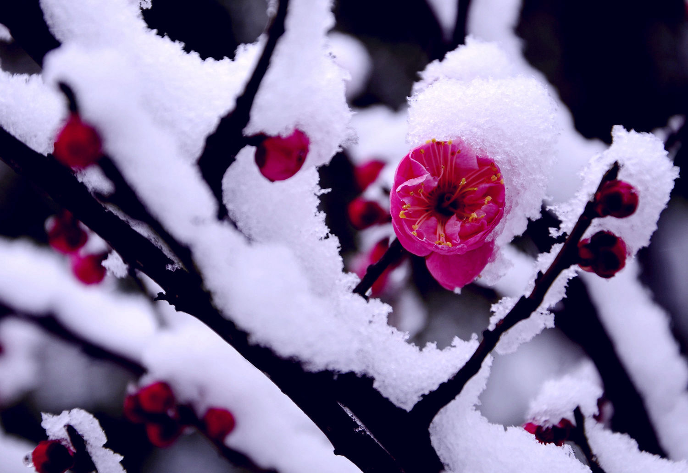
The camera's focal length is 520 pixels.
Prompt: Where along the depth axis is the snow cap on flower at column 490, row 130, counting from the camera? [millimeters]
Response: 93mm

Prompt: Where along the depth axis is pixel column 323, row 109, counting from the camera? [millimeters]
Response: 94mm

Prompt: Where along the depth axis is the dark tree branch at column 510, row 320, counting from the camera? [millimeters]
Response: 80mm

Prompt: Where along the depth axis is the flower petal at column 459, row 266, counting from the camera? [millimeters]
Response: 93mm

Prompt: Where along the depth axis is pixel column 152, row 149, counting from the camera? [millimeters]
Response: 92mm

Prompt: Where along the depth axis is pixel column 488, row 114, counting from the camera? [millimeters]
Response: 93mm

